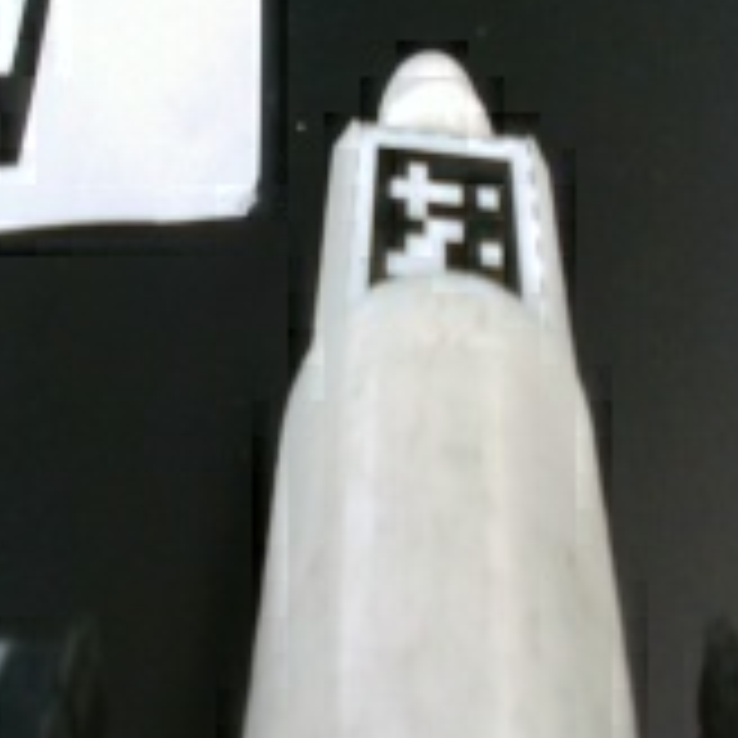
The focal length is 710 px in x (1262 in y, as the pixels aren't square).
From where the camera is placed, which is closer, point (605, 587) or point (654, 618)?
point (605, 587)

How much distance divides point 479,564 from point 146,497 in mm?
72

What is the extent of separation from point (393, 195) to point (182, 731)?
0.053 metres

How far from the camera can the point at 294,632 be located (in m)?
0.068

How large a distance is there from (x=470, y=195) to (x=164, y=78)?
0.087 m

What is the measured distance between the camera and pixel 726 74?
6.30 inches

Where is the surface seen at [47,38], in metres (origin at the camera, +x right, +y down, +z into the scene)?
(-0.073, -0.042, 0.160)

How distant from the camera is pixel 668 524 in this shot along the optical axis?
11.8 centimetres

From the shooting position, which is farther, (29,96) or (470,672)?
(29,96)

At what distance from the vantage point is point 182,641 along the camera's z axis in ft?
0.360

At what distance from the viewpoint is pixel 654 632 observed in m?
0.112

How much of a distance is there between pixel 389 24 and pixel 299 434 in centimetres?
9.9

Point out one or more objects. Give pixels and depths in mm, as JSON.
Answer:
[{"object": "marker board", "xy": [150, 51], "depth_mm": 159}]

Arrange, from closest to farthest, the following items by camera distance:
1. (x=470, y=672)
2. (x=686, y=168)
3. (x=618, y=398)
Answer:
(x=470, y=672), (x=618, y=398), (x=686, y=168)

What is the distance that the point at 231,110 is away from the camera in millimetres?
153

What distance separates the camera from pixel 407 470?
69 millimetres

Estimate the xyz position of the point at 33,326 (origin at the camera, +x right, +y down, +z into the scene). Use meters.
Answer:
(-0.062, -0.004, 0.132)

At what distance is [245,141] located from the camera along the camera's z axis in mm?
150
